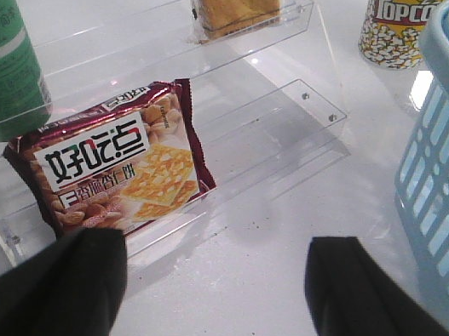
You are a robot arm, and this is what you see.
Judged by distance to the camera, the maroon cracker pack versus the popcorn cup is closer.
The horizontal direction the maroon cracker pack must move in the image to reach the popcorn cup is right.
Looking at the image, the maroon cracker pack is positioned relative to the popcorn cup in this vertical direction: down.
